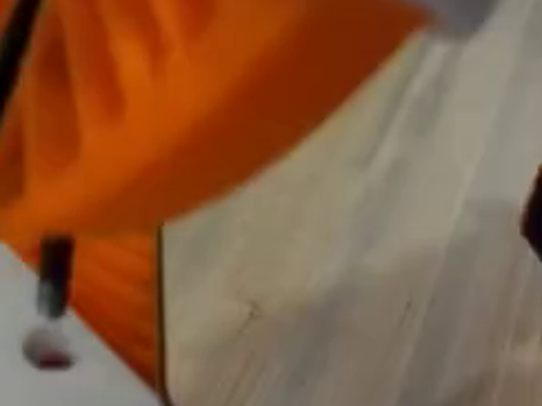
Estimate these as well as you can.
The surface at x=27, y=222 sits 11.5 cm from the camera.
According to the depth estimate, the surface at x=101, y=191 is 10.7 cm from the camera.
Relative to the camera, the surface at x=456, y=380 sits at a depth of 38.0 cm.
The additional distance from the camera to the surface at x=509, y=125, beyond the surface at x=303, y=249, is 13.0 cm.
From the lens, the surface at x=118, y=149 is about 10.4 cm away.
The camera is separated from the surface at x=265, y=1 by 9.2 cm.
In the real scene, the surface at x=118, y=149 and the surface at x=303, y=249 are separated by 32.3 cm, point to point.
